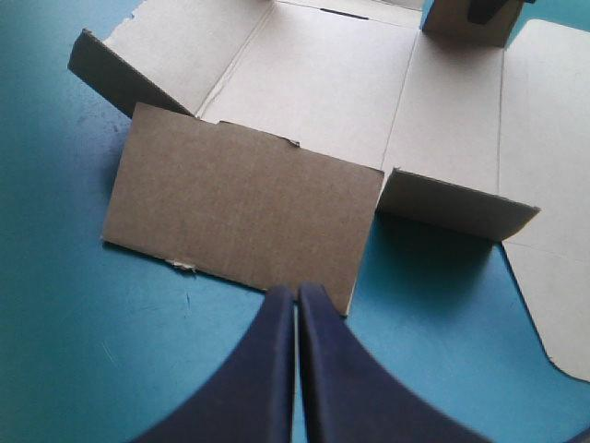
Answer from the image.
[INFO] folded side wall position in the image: 456,204
